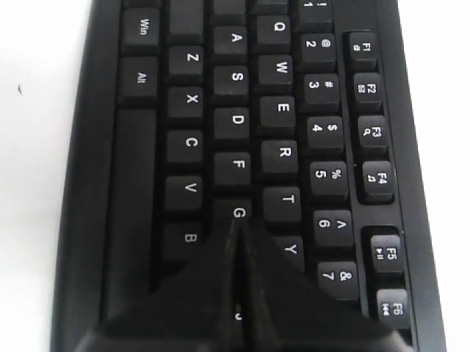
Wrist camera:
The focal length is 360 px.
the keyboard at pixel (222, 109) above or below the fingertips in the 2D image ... Above.
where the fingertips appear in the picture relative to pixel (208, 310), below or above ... Above.
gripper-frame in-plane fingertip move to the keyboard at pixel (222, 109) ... Left by 0.6 centimeters and up by 4.1 centimeters.
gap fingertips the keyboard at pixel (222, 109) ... 6.3 centimeters.
